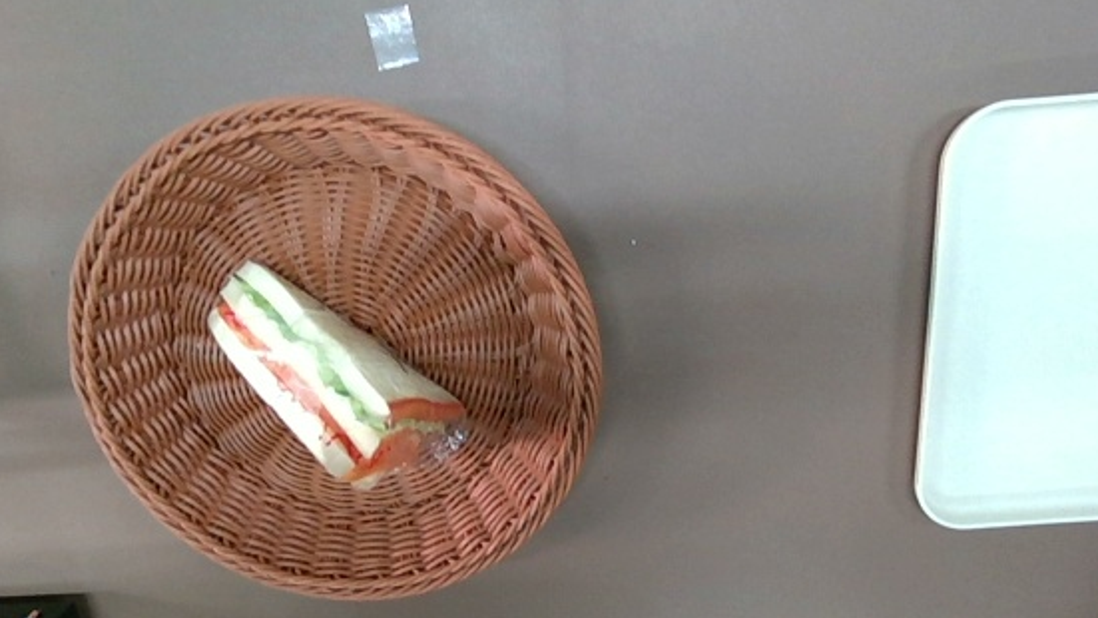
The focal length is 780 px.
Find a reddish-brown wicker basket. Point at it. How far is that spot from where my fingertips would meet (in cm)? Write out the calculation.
Where the fingertips would meet: at (470, 606), depth: about 16.3 cm
Reddish-brown wicker basket: at (164, 228), depth: about 43.1 cm
Forward = object depth - fingertip depth = 43.1 - 16.3 = 26.8 cm
Right of the fingertips: about -19.2 cm
Down from the fingertips: about -12.5 cm
Straight-line distance = sqrt(forward^2 + right^2 + down^2) = sqrt(26.8^2 + (-19.2)^2 + (-12.5)^2) = 35.3 cm
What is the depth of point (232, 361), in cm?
42.5
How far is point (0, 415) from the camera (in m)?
0.51
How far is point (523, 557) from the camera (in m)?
0.53
